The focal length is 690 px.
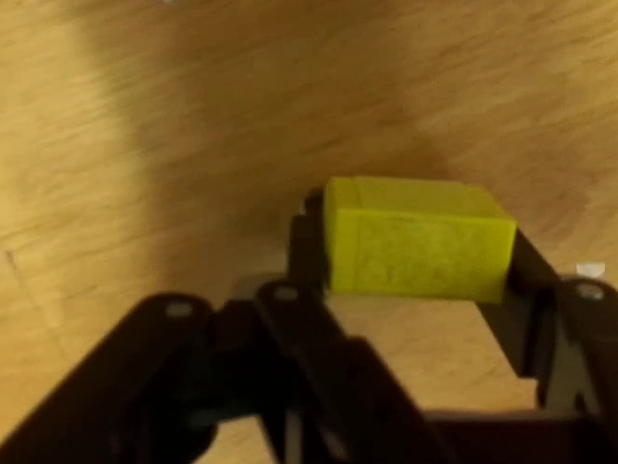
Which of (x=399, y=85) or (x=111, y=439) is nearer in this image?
(x=111, y=439)

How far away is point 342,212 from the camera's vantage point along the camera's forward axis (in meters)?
0.140

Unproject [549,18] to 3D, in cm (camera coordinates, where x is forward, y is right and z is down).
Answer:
(16.6, 5.8, -5.2)

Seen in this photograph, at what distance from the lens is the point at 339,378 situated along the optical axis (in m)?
0.094

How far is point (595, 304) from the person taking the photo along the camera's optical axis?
0.408 ft

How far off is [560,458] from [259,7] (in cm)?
11.5

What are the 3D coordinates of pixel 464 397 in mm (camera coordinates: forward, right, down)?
(202, 45, 48)

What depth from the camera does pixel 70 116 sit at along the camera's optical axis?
0.164 m

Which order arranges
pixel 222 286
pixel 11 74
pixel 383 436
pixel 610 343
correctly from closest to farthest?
pixel 383 436, pixel 610 343, pixel 11 74, pixel 222 286

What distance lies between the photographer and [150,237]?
6.95 inches

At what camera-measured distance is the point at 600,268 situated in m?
0.191

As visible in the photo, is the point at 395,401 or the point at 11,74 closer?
the point at 395,401

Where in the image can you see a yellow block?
(423,255)

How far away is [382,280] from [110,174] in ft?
0.243

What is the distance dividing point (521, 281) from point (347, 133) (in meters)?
0.057

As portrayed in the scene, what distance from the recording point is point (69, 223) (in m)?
0.173

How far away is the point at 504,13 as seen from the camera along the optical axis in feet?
0.540

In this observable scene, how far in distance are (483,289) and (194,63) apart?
0.277 feet
